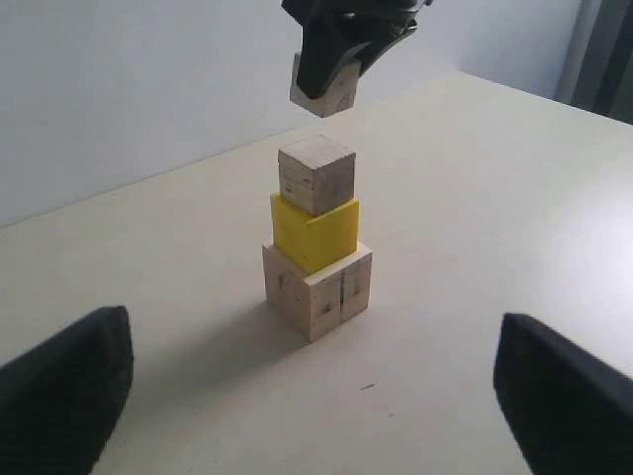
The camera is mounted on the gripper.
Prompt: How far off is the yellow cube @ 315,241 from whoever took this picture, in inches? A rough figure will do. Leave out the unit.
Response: 17

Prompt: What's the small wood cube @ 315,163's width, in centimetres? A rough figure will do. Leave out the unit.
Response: 7

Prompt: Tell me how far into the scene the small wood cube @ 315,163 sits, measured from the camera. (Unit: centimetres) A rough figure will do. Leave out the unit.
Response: 41

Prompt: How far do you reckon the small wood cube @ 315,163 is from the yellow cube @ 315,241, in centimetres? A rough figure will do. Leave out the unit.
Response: 7

